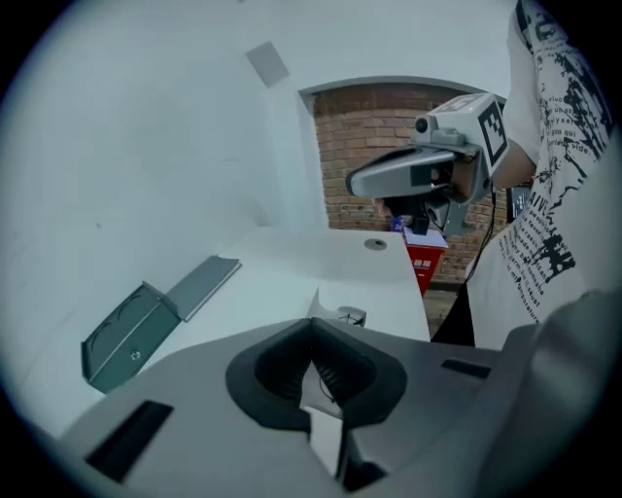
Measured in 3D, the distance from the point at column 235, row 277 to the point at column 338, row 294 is 29.7 centimeters.
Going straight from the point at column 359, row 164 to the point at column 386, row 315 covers 97.5 centimeters.
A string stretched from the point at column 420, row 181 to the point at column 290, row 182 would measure 88.9 centimeters.
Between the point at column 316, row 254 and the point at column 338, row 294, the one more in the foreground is the point at column 338, row 294.
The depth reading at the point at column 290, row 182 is 89.7 centimeters.
